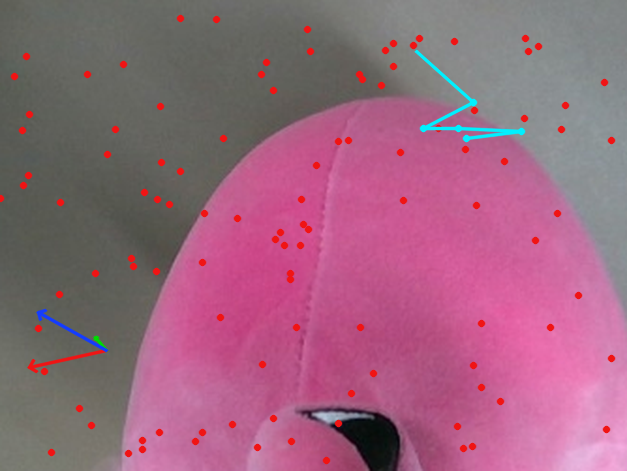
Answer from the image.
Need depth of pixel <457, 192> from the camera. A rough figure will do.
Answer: Around 0.24 meters.
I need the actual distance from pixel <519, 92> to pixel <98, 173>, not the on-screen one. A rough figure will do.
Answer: Around 0.27 meters.
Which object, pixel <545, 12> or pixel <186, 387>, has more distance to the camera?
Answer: Pixel <545, 12>.
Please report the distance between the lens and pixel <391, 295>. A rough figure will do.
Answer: Around 0.20 meters.
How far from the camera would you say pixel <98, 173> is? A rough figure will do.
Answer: Around 0.48 meters.
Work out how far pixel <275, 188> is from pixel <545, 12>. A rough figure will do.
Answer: Around 0.25 meters.
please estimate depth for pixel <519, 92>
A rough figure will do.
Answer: Around 0.41 meters.
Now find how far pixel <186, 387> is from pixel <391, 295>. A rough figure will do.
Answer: Around 0.07 meters.
